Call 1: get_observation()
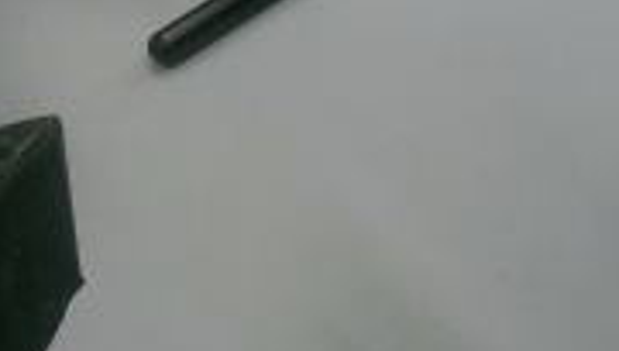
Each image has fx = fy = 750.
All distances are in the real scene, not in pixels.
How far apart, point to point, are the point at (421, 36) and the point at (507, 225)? 0.079 m
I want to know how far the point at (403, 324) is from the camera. 0.183 m
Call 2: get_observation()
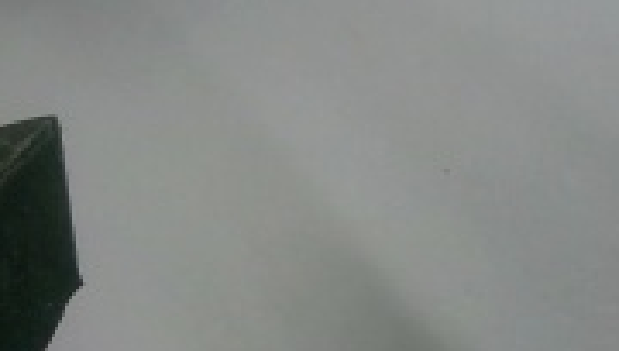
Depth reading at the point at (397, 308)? 0.157 m
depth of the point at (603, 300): 0.153 m
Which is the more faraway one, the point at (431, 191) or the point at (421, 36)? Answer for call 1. the point at (421, 36)
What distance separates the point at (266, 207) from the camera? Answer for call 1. 0.211 m
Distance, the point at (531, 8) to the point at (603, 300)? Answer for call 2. 0.083 m
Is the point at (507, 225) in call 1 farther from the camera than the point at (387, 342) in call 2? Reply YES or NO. YES
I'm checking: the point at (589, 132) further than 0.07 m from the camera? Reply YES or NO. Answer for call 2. YES
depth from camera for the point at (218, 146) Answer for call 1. 0.228 m
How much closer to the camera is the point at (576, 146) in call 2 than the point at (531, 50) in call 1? 0.063 m
